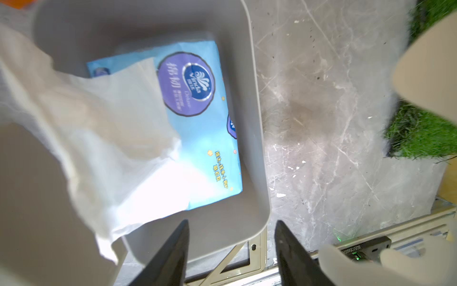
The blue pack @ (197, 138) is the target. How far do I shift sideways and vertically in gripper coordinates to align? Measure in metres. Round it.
0.03 to the left; 0.03 up
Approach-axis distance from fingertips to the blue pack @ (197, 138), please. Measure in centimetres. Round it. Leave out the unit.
6
